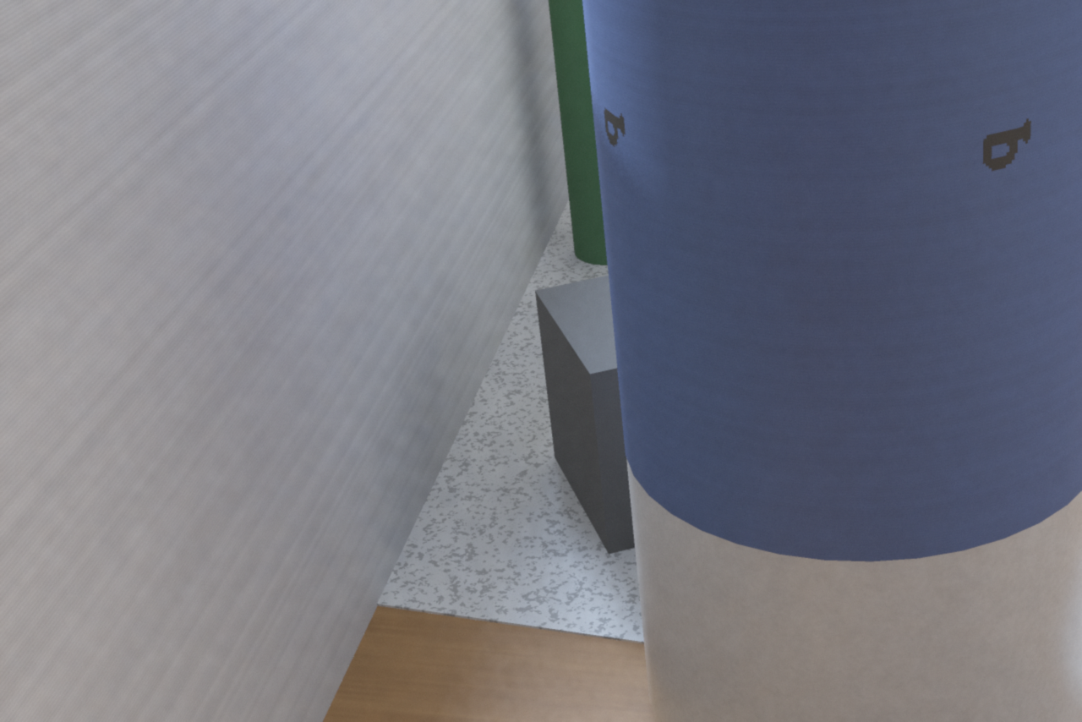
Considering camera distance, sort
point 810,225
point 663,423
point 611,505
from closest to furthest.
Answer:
1. point 810,225
2. point 663,423
3. point 611,505

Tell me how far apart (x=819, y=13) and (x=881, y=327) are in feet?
0.112

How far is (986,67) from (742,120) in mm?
24

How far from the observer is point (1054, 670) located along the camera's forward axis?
202 mm

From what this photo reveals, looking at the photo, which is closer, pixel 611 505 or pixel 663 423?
pixel 663 423

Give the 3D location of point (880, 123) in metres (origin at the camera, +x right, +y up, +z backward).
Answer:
(0.033, 0.023, -0.162)

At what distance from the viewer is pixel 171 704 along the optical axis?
0.187 meters

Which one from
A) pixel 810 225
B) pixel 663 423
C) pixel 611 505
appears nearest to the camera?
pixel 810 225

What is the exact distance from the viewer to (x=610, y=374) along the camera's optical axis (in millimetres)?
249

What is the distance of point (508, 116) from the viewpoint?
0.341 metres

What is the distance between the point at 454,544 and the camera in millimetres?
271

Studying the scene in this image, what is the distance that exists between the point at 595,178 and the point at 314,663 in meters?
0.153

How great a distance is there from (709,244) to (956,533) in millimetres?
44

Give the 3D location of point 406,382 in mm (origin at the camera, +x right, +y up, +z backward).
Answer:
(-22, -4, -273)

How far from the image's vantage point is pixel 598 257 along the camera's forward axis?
362mm

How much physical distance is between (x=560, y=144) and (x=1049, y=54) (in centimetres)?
23.2

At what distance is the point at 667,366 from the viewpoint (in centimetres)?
18.8

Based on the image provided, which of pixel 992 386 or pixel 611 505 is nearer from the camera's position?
pixel 992 386

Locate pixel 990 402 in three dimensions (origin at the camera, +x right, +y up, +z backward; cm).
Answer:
(4.9, -0.5, -17.8)

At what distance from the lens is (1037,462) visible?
7.28 inches

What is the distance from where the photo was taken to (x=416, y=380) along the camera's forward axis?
0.278 m

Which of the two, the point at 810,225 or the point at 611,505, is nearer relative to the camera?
the point at 810,225
